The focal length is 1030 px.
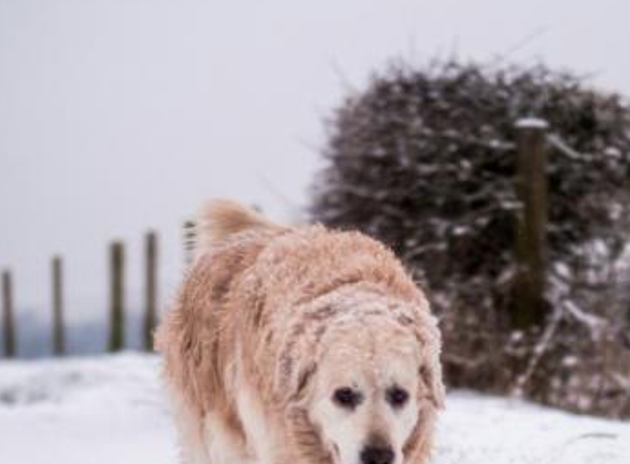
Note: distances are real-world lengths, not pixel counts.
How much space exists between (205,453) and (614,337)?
478 centimetres

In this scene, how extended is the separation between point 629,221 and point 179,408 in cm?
587

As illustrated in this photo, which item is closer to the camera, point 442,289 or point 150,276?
point 442,289

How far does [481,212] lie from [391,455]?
6.20m

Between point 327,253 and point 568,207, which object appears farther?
point 568,207

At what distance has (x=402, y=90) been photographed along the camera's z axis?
10.3m

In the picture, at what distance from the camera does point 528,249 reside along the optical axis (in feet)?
29.1

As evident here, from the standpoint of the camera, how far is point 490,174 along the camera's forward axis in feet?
31.8

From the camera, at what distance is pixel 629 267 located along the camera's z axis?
30.4ft

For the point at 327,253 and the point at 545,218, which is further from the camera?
the point at 545,218

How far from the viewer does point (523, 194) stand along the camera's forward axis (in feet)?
29.3

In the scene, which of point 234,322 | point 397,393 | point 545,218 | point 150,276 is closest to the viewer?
point 397,393

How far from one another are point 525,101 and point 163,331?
18.2 feet

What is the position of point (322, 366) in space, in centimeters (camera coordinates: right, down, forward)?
(3, 50, 382)

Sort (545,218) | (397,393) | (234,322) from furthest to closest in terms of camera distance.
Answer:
(545,218)
(234,322)
(397,393)

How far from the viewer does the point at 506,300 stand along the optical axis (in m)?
9.11

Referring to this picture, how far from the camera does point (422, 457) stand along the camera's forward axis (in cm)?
417

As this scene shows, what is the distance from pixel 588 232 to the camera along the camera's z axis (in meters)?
9.76

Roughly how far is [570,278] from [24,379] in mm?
10068

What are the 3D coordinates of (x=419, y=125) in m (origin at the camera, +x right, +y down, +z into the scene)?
(0.99, -1.02, 9.97)

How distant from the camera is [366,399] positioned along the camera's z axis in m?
3.77

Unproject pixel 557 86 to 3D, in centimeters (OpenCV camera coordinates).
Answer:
(233, -139, 1007)

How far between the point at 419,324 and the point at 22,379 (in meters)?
13.5
